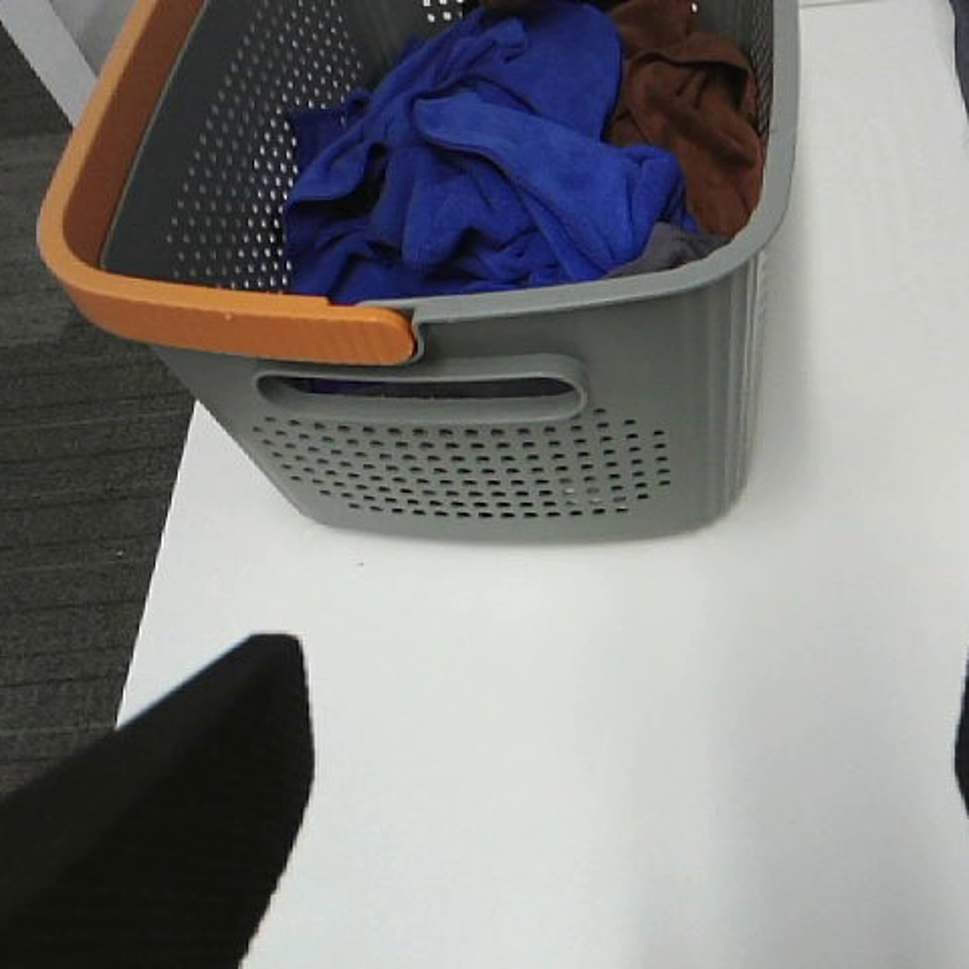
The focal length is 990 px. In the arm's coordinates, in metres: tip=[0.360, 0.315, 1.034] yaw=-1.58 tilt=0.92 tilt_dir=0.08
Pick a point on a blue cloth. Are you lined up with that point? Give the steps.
Blue cloth: pixel (479, 152)
Spot straight below the gripper: (703, 947)
Offset right in the picture ≈ -0.095 m
Offset up in the picture ≈ 0.335 m
Picture right, in the arm's axes = (cos(yaw), sin(yaw)) = (cos(-1.58), sin(-1.58)) = (-0.009, -1.000)
Picture up, in the arm's axes = (-sin(yaw), cos(yaw)) = (1.000, -0.009)
Move = offset right × picture right + offset up × picture up = -0.095 × (-0.009, -1.000) + 0.335 × (1.000, -0.009) = (0.336, 0.092) m
New position = tip + move = (0.360, 0.315) + (0.336, 0.092) = (0.696, 0.407) m
Length of the move = √(0.336² + 0.092²) = 0.348 m
Lined up (within 0.02 m)? 0.348 ≥ 0.02, so no
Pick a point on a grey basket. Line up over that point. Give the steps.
Grey basket: pixel (519, 433)
Spot straight below the gripper: (703, 947)
Offset right in the picture ≈ -0.063 m
Offset up in the picture ≈ 0.168 m
Picture right, in the arm's axes = (cos(yaw), sin(yaw)) = (cos(-1.58), sin(-1.58)) = (-0.009, -1.000)
Picture up, in the arm's axes = (-sin(yaw), cos(yaw)) = (1.000, -0.009)
Move = offset right × picture right + offset up × picture up = -0.063 × (-0.009, -1.000) + 0.168 × (1.000, -0.009) = (0.169, 0.061) m
New position = tip + move = (0.360, 0.315) + (0.169, 0.061) = (0.529, 0.376) m
Length of the move = √(0.169² + 0.061²) = 0.180 m
Lined up already (within 0.02 m)? 0.180 ≥ 0.02, so no
